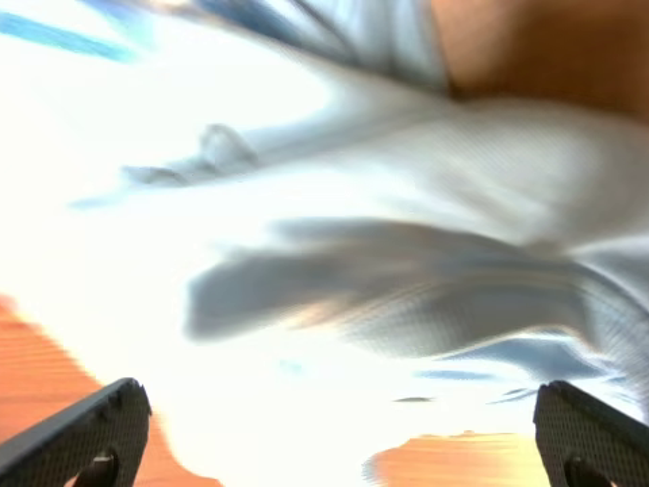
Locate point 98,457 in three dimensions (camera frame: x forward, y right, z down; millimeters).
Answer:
(79, -40, 38)

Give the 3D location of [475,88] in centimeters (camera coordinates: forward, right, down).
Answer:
(11.5, 4.0, -4.1)

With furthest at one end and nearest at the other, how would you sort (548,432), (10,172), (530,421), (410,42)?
1. (10,172)
2. (530,421)
3. (410,42)
4. (548,432)

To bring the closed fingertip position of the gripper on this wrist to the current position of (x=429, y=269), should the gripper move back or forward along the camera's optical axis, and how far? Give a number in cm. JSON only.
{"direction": "forward", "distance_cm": 5.5}

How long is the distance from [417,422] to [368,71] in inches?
5.98

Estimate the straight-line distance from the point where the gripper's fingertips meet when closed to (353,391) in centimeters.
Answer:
11.0

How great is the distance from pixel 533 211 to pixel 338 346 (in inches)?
3.81

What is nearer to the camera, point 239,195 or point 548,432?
point 548,432

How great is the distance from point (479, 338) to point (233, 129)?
0.371 feet

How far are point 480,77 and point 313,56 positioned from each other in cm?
4.7

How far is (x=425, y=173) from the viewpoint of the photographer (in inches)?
5.22

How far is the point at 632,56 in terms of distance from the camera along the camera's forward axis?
0.325 ft

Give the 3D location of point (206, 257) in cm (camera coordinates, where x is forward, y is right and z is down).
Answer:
(18.5, -4.9, 0.6)

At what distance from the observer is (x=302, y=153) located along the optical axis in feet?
0.47

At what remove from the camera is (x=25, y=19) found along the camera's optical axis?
5.99 inches

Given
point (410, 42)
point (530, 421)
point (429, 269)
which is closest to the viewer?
point (410, 42)

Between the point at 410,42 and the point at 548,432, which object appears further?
the point at 410,42

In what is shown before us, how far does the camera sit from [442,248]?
144 millimetres

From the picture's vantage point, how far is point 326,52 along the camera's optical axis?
0.12 metres

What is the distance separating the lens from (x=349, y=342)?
0.597ft

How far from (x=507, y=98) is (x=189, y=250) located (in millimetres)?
134

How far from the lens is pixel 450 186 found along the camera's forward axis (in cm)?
13.2

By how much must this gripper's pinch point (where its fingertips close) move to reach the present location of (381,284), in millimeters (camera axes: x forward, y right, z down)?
(65, 18, -19)

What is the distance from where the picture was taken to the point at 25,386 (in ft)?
1.06

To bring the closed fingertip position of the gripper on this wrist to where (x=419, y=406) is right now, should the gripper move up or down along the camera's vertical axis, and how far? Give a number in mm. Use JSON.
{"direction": "down", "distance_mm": 37}

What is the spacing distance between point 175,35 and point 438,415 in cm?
17.7

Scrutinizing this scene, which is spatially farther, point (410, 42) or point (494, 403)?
point (494, 403)
